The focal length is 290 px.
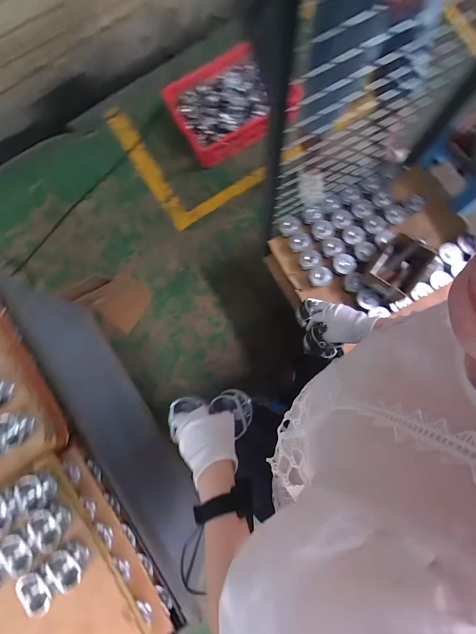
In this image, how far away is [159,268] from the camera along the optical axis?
1.507 meters

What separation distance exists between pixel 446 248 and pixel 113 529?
1321 mm

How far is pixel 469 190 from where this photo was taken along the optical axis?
1088 millimetres

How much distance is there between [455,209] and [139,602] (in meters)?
1.628

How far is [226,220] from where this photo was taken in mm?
1472

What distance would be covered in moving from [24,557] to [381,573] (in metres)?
0.848

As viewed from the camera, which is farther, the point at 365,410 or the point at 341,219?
the point at 341,219

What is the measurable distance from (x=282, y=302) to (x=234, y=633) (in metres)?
1.208

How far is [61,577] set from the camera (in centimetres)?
61.8

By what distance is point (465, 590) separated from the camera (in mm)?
102

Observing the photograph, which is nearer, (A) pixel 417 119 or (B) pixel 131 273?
(A) pixel 417 119

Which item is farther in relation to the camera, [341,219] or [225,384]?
[225,384]

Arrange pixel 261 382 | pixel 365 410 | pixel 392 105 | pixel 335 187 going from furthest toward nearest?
pixel 261 382
pixel 335 187
pixel 392 105
pixel 365 410

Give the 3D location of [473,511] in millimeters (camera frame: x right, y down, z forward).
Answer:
(102, 84, 124)

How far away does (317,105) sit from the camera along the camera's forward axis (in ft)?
1.942

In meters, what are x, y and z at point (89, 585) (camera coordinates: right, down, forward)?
(-0.355, 0.643, 0.688)

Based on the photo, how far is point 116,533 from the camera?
731mm

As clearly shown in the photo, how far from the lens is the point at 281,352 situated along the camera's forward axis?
1348 mm

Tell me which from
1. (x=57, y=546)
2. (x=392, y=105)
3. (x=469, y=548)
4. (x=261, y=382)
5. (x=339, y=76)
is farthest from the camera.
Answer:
(x=261, y=382)

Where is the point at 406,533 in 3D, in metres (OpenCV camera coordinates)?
(0.077, 0.099, 0.131)

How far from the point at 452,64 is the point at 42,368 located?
132.4 centimetres

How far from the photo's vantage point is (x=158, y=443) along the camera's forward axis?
3.369 feet

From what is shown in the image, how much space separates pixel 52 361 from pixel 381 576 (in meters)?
1.017
